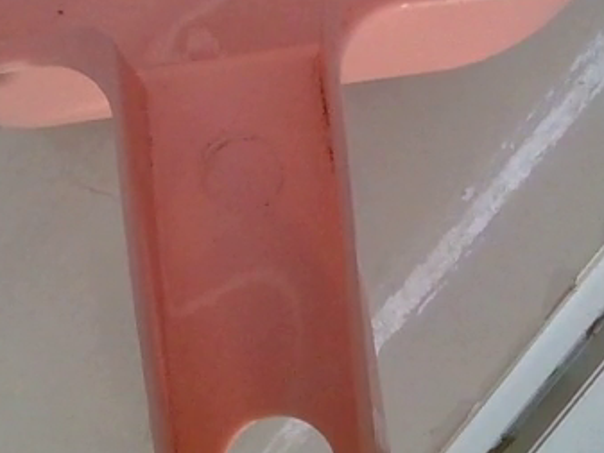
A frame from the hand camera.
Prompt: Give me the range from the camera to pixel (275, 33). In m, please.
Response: Roughly 0.118 m.

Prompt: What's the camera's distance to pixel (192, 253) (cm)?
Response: The camera is 8.2 cm from pixel (192, 253).

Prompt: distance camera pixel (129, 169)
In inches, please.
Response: About 3.1 in.

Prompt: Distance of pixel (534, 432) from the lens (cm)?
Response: I'd say 16.7 cm.

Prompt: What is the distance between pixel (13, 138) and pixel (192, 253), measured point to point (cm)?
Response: ~8.0 cm

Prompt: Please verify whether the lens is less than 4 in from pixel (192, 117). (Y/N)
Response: Y

